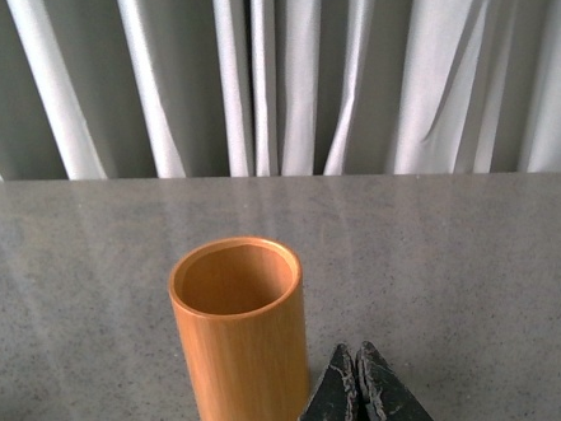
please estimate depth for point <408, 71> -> 63.4 centimeters
